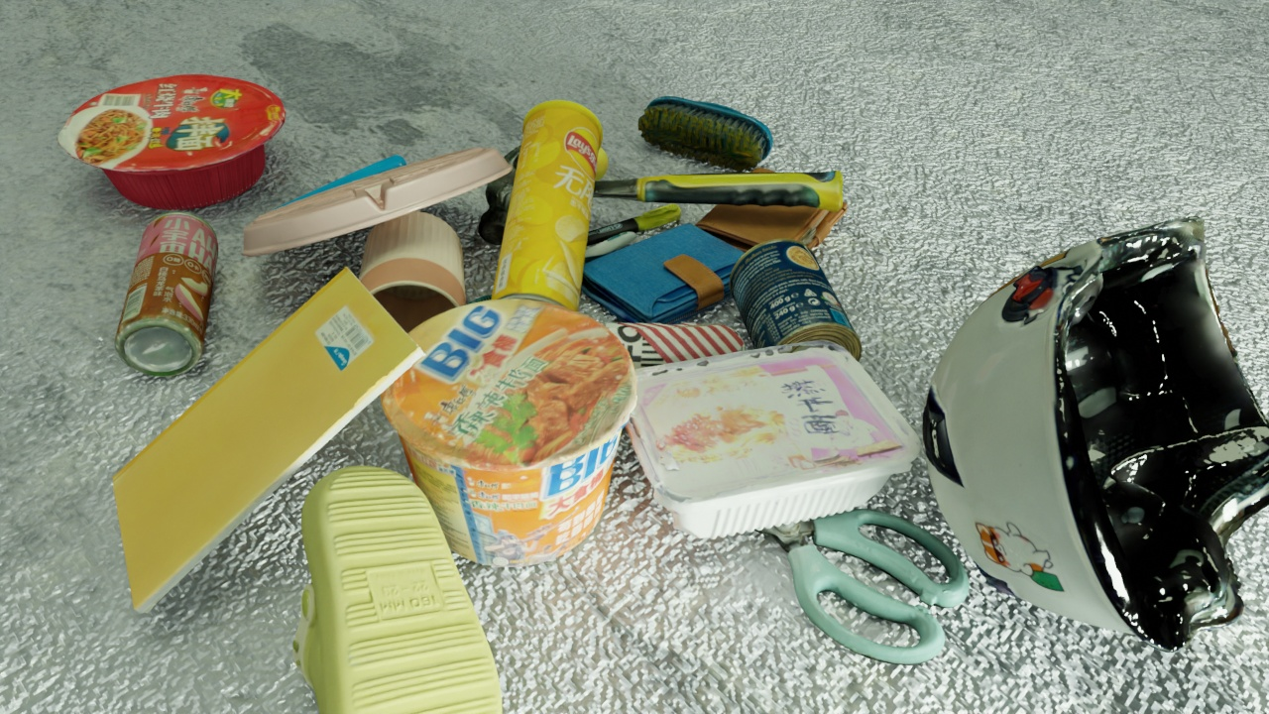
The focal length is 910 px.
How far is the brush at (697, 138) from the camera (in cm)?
96.2
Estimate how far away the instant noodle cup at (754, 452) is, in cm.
59.9
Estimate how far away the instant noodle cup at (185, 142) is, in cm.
86.4
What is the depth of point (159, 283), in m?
0.676
